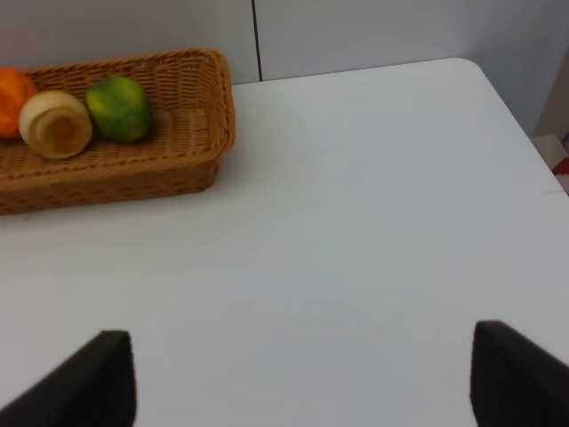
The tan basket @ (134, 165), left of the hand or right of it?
left

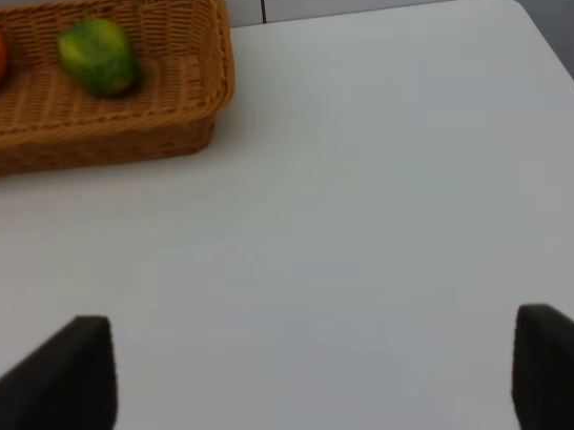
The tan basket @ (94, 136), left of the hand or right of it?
left

